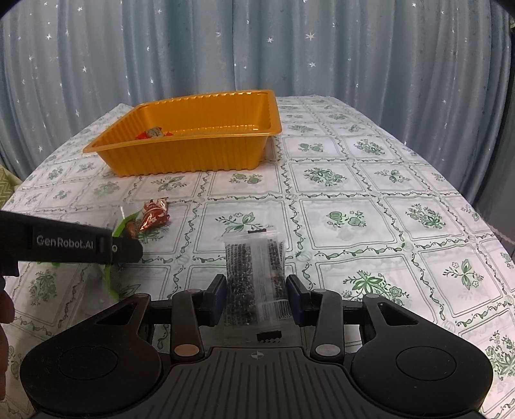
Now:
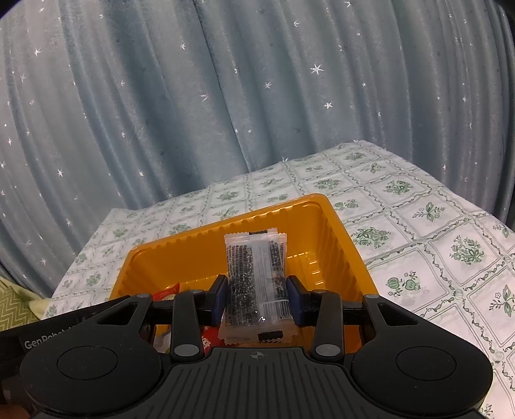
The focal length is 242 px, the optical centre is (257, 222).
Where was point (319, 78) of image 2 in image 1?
[310, 43]
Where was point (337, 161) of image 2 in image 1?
[304, 100]
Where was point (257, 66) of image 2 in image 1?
[265, 23]
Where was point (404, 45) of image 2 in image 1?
[394, 39]
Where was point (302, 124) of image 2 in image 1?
[288, 74]
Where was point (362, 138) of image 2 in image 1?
[335, 96]
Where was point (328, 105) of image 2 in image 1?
[312, 64]
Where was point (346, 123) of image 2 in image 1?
[323, 81]
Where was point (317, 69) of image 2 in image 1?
[311, 36]
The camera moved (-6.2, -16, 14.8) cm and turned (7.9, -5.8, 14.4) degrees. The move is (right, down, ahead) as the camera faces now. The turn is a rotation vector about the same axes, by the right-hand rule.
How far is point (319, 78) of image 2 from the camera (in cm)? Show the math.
Match in image 1: (310, 43)
Lens distortion: too large to triangulate
Estimated depth ≈ 52.6 cm
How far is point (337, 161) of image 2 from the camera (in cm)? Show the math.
Match in image 1: (304, 100)
Lens distortion: too large to triangulate
Estimated depth ≈ 51.5 cm
